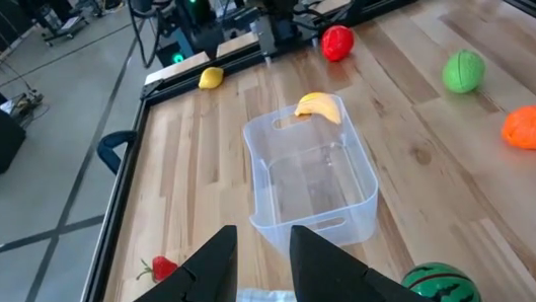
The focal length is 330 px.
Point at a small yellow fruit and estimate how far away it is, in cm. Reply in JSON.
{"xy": [211, 79], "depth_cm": 75.2}
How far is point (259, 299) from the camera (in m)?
0.369
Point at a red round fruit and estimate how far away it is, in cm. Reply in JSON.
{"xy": [336, 42], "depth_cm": 61.8}
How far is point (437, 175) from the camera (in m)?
0.402
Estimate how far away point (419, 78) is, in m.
0.524
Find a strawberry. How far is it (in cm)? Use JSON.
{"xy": [161, 263], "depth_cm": 46.0}
